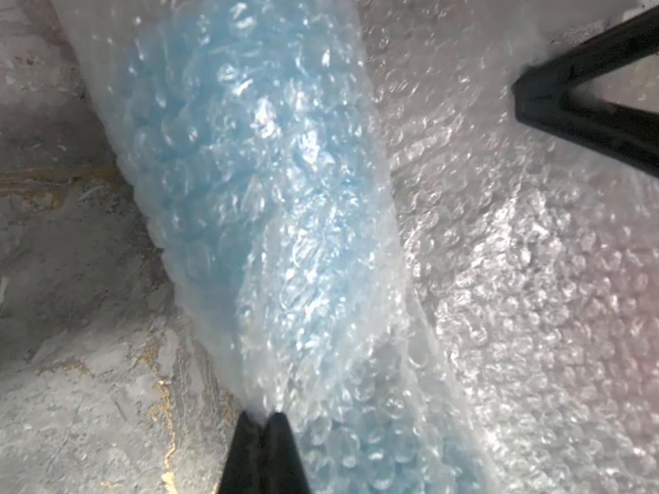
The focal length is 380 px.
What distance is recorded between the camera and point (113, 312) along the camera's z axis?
0.144m

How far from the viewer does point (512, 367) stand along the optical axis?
0.547 ft

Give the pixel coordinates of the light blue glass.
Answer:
[250,167]

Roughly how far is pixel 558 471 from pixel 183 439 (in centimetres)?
15.2

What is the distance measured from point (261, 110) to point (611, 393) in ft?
0.539

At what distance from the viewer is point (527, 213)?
0.520ft

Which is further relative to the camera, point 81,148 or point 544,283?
point 544,283

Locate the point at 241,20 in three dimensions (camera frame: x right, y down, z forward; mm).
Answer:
(-18, -44, 75)

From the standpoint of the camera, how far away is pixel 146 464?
0.149 metres

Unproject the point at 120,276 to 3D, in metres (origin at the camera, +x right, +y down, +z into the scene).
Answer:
(-0.087, 0.011, 0.145)

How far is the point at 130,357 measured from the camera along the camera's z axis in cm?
14.7

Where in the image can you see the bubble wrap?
(426,230)

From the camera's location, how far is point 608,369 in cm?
16.1

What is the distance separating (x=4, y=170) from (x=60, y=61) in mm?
47

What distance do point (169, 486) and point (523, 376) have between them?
0.491ft

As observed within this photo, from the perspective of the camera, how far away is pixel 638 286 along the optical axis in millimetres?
154

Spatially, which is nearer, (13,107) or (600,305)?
(13,107)

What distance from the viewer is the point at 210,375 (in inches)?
6.41
